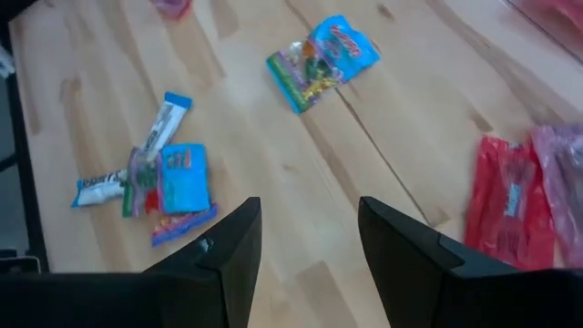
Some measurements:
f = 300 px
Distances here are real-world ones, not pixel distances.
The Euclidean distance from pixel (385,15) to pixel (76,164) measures 0.38m.
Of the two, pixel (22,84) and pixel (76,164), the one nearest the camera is pixel (76,164).
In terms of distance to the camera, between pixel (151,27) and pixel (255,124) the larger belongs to pixel (151,27).
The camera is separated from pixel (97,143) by 0.35m.
